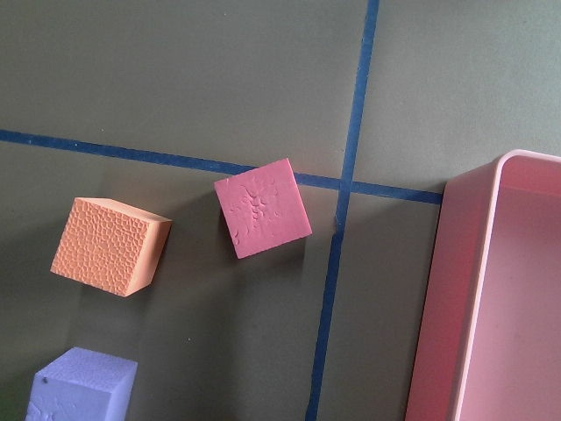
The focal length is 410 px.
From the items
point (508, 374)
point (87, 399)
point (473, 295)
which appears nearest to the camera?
point (473, 295)

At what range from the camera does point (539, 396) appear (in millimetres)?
364

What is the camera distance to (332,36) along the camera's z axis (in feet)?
1.195

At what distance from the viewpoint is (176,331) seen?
0.366 metres

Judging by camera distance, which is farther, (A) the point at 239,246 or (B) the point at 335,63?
(B) the point at 335,63

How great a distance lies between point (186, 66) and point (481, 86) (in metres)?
0.266

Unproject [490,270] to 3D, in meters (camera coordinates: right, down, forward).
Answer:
(0.187, 0.055, 0.363)

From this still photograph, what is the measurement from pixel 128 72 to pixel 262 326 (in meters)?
0.259

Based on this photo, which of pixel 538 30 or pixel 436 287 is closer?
pixel 436 287

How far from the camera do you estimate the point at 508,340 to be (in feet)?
1.192

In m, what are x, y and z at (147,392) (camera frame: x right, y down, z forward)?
(-0.121, 0.166, 0.366)

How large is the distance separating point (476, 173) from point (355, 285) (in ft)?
0.459

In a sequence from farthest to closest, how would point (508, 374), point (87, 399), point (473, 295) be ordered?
point (508, 374)
point (87, 399)
point (473, 295)

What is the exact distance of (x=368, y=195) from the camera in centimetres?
36.5

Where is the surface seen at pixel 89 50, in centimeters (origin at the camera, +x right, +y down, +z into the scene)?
(-17.3, -14.3, 36.5)

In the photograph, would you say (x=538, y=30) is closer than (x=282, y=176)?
No

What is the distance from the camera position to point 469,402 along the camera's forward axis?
0.364 m

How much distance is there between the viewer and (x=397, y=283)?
1.199 ft

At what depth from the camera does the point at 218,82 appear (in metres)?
0.365

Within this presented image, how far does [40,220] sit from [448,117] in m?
0.379

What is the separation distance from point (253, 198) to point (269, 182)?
1.7 cm

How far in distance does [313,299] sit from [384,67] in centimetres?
21.9

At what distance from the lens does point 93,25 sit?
14.35 inches
